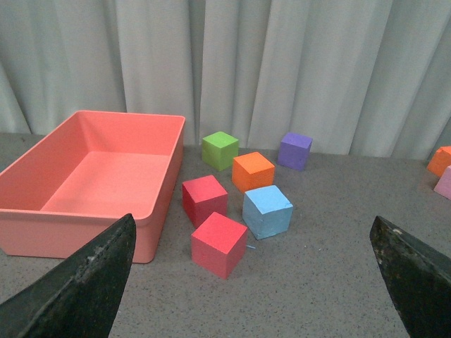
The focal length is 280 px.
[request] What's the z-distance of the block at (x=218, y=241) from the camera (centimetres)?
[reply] 38.5
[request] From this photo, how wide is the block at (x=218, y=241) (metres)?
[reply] 0.082
